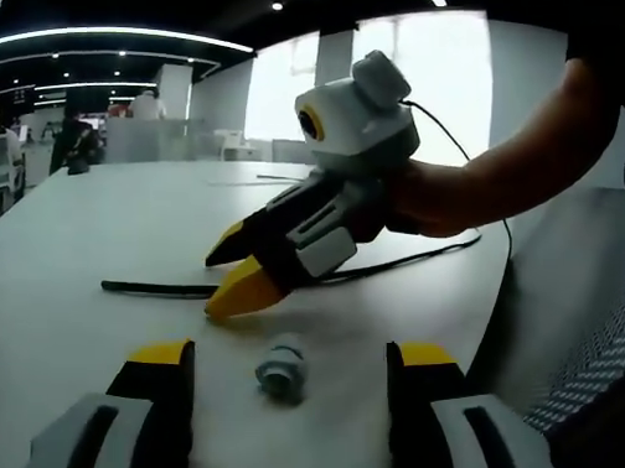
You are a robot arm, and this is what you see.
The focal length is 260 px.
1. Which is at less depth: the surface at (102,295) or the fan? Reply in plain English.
I don't see the fan anywhere in the frame.
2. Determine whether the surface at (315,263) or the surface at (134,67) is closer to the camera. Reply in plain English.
The surface at (315,263), by the look of it.
